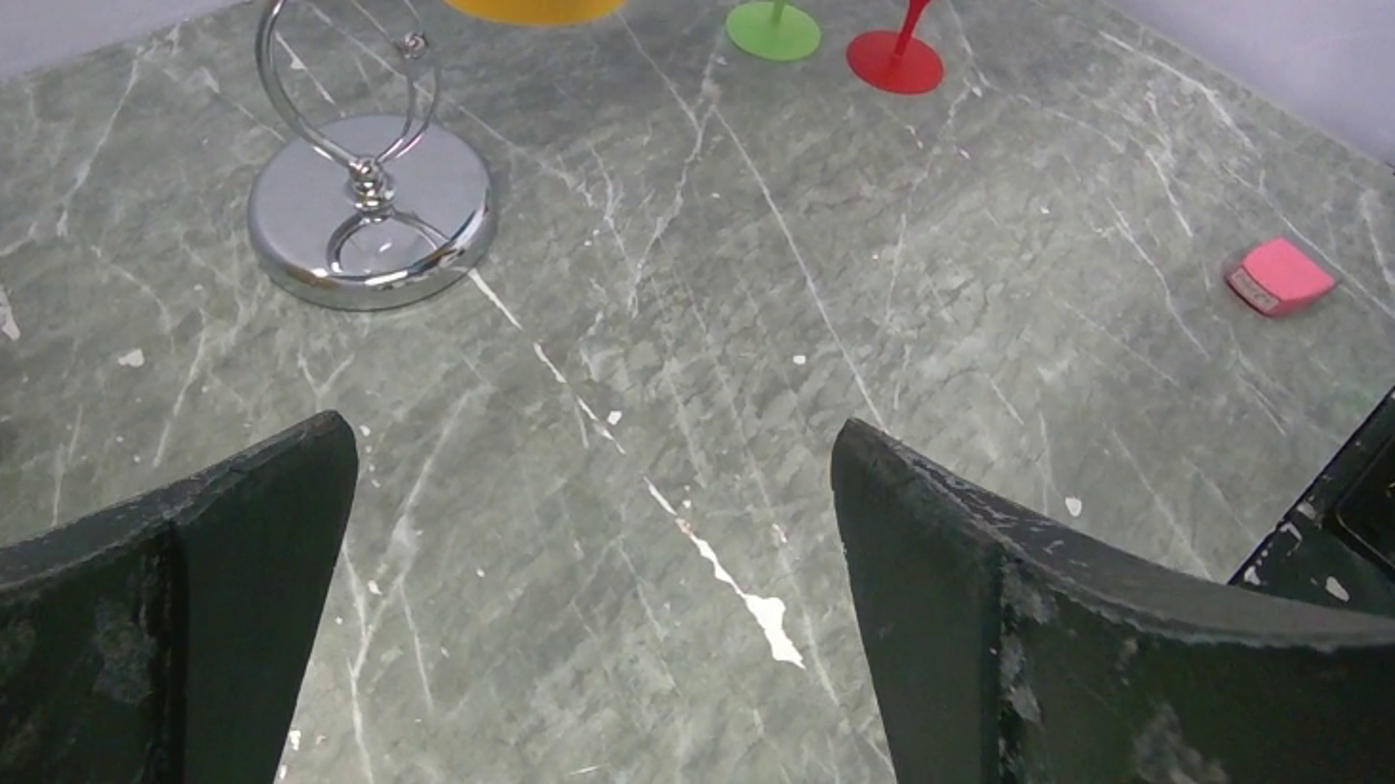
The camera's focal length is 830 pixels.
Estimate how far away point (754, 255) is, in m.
0.507
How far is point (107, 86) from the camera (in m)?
0.555
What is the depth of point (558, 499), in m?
0.407
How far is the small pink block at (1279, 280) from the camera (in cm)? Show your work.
True size ≈ 4.7 cm
Edge pixels: (1252, 308), (1304, 255)
Apparent size = √((1304 - 1252)² + (308 - 255)²) = 74 px
Distance = focal length · true size / apparent size = 830 · 4.7 / 74 = 52.7 cm
